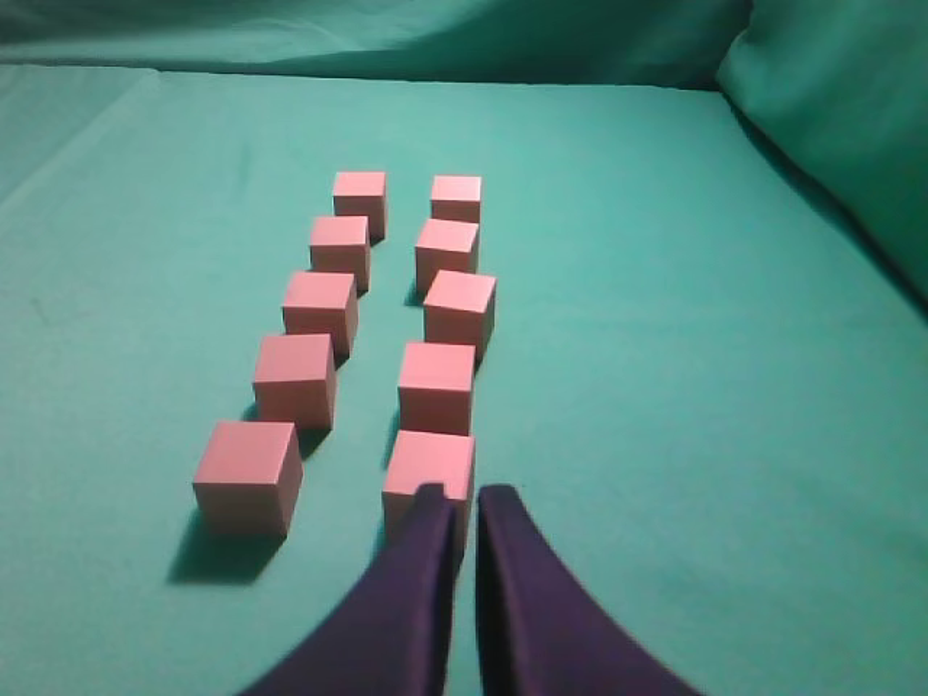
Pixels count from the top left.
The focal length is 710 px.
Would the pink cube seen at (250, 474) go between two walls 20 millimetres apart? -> no
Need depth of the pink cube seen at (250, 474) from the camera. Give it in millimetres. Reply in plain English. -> That's 244 millimetres.
